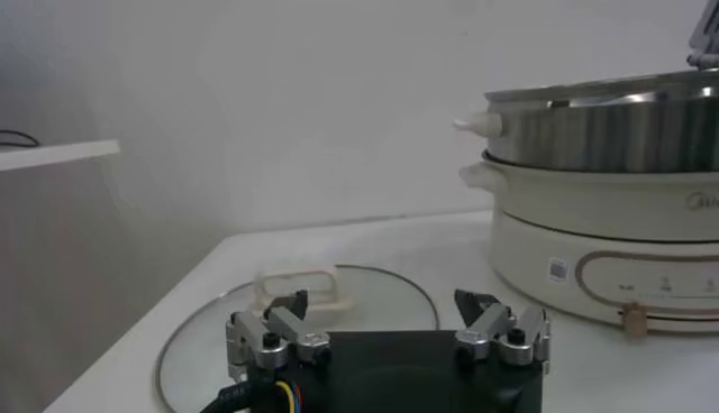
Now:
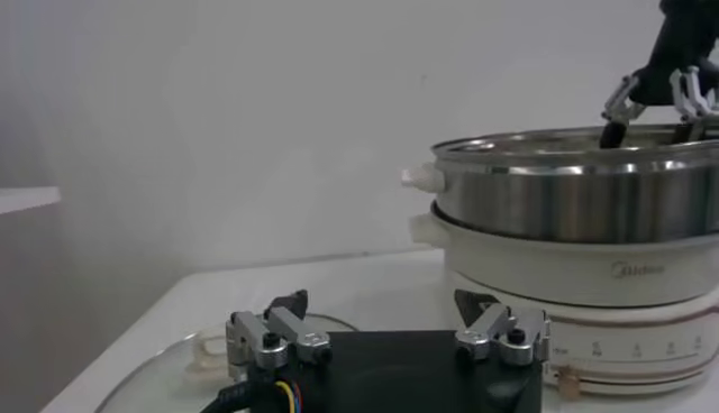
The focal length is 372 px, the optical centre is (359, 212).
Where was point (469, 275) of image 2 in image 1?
[524, 218]
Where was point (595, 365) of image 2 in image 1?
[663, 301]
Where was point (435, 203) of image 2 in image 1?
[487, 152]
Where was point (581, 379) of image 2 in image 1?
[649, 316]
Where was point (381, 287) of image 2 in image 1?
[425, 246]
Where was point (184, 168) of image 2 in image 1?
[229, 135]
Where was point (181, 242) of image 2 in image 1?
[227, 208]
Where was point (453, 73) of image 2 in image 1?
[497, 28]
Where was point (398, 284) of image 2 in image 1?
[442, 243]
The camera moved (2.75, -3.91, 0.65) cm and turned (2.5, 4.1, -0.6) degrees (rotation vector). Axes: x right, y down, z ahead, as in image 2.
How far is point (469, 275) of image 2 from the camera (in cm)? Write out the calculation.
Same point in image 1: (524, 218)
Lens distortion: small
With the camera's turn undone = (524, 218) rotated by (-2.5, -4.1, 0.6) degrees = (493, 235)
Disparity in y = 235 - 275 = -40 px
Pixels from centre = 235 - 212 = 23 px
Depth = (focal length * move down - pixels from centre * move ahead) / disparity = (372 * (-3.91) - 23 * 0.65) / (-40) = (-1454.52 - 14.95) / (-40) = -1469.47 / (-40) = 36.7 cm
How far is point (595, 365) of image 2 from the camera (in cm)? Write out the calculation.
Same point in image 1: (663, 301)
Lens distortion: small
With the camera's turn undone = (663, 301) rotated by (-2.5, -4.1, 0.6) degrees = (623, 316)
Disparity in y = 316 - 365 = -49 px
Pixels from centre = 316 - 212 = 104 px
Depth = (focal length * move down - pixels from centre * move ahead) / disparity = (372 * (-3.91) - 104 * 0.65) / (-49) = (-1454.52 - 67.6) / (-49) = -1522.12 / (-49) = 31.1 cm
